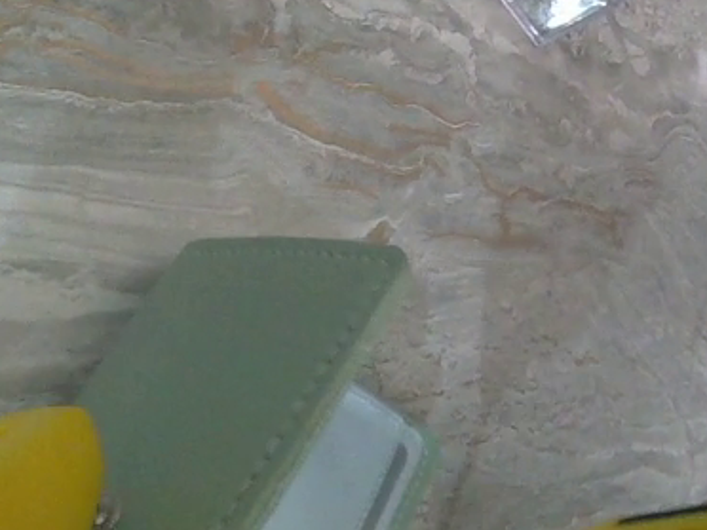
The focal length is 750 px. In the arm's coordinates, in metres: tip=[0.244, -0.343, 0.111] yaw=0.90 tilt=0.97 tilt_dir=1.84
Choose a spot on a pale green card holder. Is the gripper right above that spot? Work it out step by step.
Pale green card holder: at (215, 388)
Spot straight below the gripper: (187, 419)
Gap right in the image ≈ -0.014 m (as if seen from straight overhead; perspective puts the point's pixel right of the landing spot)
Gap up in the image ≈ 0.007 m
Image right, in the arm's axes = (cos(yaw), sin(yaw)) = (cos(0.90), sin(0.90)) = (0.622, 0.783)
Image up, in the arm's axes = (-sin(yaw), cos(yaw)) = (-0.783, 0.622)
Move = gap right × image right + gap up × image up = -0.014 × (0.622, 0.783) + 0.007 × (-0.783, 0.622) = (-0.014, -0.007) m
Goal = tip + move = (0.244, -0.343) + (-0.014, -0.007) = (0.230, -0.350) m
Distance to move = √((-0.014)² + (-0.007)²) = 0.016 m
Lined up (within 0.02 m)? 0.016 < 0.02, so yes
